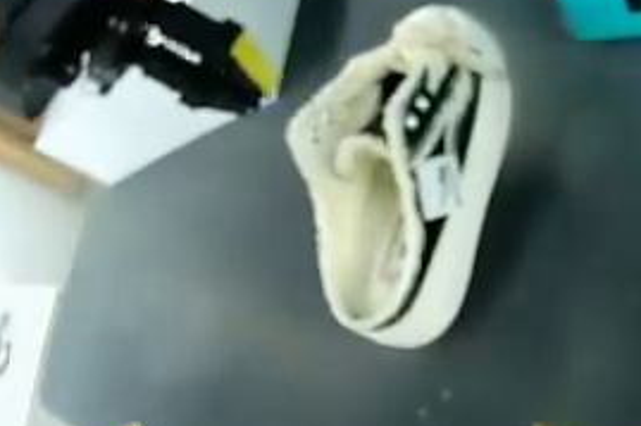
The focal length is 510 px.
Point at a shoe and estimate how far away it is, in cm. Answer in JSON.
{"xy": [399, 143], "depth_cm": 27.4}
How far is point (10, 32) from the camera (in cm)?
18.9
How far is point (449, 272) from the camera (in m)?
0.292
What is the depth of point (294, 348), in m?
0.385
